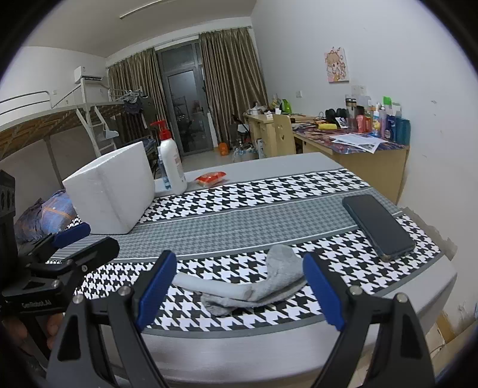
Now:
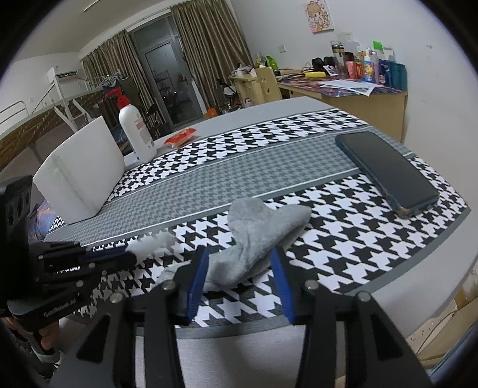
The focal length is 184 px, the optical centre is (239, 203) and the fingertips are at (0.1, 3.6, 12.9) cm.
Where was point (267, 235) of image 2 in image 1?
[290, 272]
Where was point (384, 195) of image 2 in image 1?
[373, 246]
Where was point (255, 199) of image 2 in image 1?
[286, 244]
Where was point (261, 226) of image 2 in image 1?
[287, 266]
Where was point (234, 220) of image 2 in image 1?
[270, 258]
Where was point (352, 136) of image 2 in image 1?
[355, 199]
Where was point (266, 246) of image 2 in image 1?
[286, 279]
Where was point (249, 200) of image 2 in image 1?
[283, 247]
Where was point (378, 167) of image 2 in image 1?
[371, 224]
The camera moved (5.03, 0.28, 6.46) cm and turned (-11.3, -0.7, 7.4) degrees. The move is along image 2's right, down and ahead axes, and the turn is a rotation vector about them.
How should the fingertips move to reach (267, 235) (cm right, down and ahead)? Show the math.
In image 1: (290, 272)
Lens distortion: too large to triangulate
Depth by eye ≈ 13.0 cm
Right of the camera = (x − centre x) × depth / focal length = (267 − 239) × 13.0 / 184 = 2.0 cm
Down from the camera = (y − centre y) × depth / focal length = (235 − 203) × 13.0 / 184 = 2.3 cm
From the fingertips = (right, down, depth) − fingertips = (2.0, 2.3, 13.0) − (0.1, 3.6, 12.9) = (1.9, -1.3, 0.1) cm
Between the fingers? maybe
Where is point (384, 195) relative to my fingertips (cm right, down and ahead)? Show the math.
In image 1: (373, 246)
Lens distortion: too large to triangulate
Depth by eye ≈ 13.0 cm
Right of the camera ≈ 13.3 cm
Down from the camera ≈ -0.7 cm
From the fingertips = (right, down, depth) − fingertips = (13.3, -0.7, 13.0) − (0.1, 3.6, 12.9) = (13.2, -4.3, 0.1) cm
Between the fingers? no
